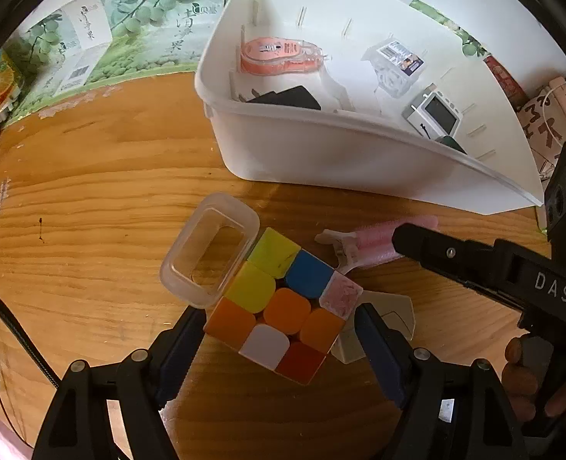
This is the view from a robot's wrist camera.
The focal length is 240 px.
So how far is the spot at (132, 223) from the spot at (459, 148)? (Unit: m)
0.278

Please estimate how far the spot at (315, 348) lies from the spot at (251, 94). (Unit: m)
0.189

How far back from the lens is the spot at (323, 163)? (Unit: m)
0.128

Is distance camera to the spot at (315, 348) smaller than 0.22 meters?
yes

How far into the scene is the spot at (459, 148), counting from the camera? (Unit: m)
0.163

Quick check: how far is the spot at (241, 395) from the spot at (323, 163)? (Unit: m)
0.158

